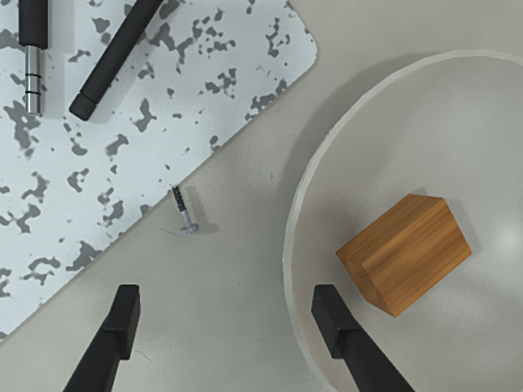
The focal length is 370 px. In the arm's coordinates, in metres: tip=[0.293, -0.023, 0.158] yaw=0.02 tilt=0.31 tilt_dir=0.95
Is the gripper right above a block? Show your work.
Block: at (405, 252)
Going straight down, the gripper lands at: (190, 248)
Offset right in the picture ≈ 0.110 m
Offset up in the picture ≈ 0.000 m
Picture right, in the arm's axes = (cos(yaw), sin(yaw)) = (cos(0.02), sin(0.02)) = (1.000, 0.020)
Picture up, in the arm's axes = (-sin(yaw), cos(yaw)) = (-0.020, 1.000)
Move = offset right · picture right + offset up · picture up = 0.110 · (1.000, 0.020) + 0.000 · (-0.020, 1.000) = (0.110, 0.002) m
New position = tip + move = (0.293, -0.023) + (0.110, 0.002) = (0.403, -0.021) m
Length of the move = √(0.110² + 0.002²) = 0.110 m
Lined up (within 0.02 m)? 0.110 ≥ 0.02, so no
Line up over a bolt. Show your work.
Bolt: at (183, 212)
Going straight down, the gripper lands at: (190, 248)
Offset right in the picture ≈ -0.005 m
Offset up in the picture ≈ 0.021 m
Picture right, in the arm's axes = (cos(yaw), sin(yaw)) = (cos(0.02), sin(0.02)) = (1.000, 0.020)
Picture up, in the arm's axes = (-sin(yaw), cos(yaw)) = (-0.020, 1.000)
Move = offset right · picture right + offset up · picture up = -0.005 · (1.000, 0.020) + 0.021 · (-0.020, 1.000) = (-0.005, 0.021) m
New position = tip + move = (0.293, -0.023) + (-0.005, 0.021) = (0.288, -0.002) m
Length of the move = √((-0.005)² + 0.021²) = 0.022 m
Lined up to begin with (within 0.02 m)? 0.022 ≥ 0.02, so no
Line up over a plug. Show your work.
Plug: at (34, 47)
Going straight down, the gripper lands at: (190, 248)
Offset right in the picture ≈ -0.071 m
Offset up in the picture ≈ 0.094 m
Picture right, in the arm's axes = (cos(yaw), sin(yaw)) = (cos(0.02), sin(0.02)) = (1.000, 0.020)
Picture up, in the arm's axes = (-sin(yaw), cos(yaw)) = (-0.020, 1.000)
Move = offset right · picture right + offset up · picture up = -0.071 · (1.000, 0.020) + 0.094 · (-0.020, 1.000) = (-0.073, 0.093) m
New position = tip + move = (0.293, -0.023) + (-0.073, 0.093) = (0.220, 0.070) m
Length of the move = √((-0.073)² + 0.093²) = 0.118 m
Lined up to begin with (within 0.02 m)? 0.118 ≥ 0.02, so no
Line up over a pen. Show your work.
Pen: at (114, 57)
Going straight down, the gripper lands at: (190, 248)
Offset right in the picture ≈ -0.037 m
Offset up in the picture ≈ 0.093 m
Picture right, in the arm's axes = (cos(yaw), sin(yaw)) = (cos(0.02), sin(0.02)) = (1.000, 0.020)
Picture up, in the arm's axes = (-sin(yaw), cos(yaw)) = (-0.020, 1.000)
Move = offset right · picture right + offset up · picture up = -0.037 · (1.000, 0.020) + 0.093 · (-0.020, 1.000) = (-0.039, 0.092) m
New position = tip + move = (0.293, -0.023) + (-0.039, 0.092) = (0.254, 0.069) m
Length of the move = √((-0.039)² + 0.092²) = 0.100 m
Lined up to begin with (within 0.02 m)? 0.100 ≥ 0.02, so no
